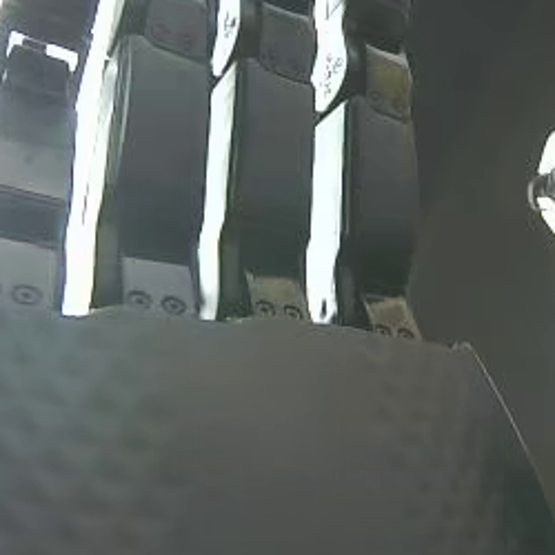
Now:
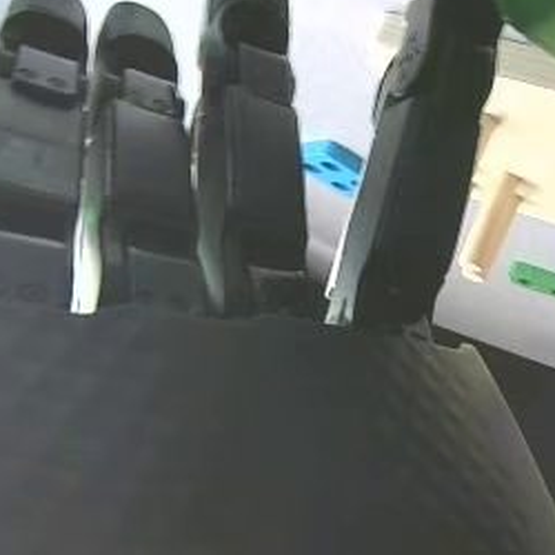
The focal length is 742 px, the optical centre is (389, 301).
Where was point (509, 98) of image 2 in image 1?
out of view
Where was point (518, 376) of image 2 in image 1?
out of view
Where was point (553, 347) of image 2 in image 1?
out of view
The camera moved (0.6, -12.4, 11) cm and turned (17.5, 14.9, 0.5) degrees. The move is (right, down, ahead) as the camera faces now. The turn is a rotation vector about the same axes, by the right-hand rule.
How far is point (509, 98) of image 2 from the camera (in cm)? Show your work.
In image 1: out of view, so can't triangulate
Depth ~ 21.7 cm
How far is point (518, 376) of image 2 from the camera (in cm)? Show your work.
In image 1: out of view, so can't triangulate
Depth ~ 89.1 cm
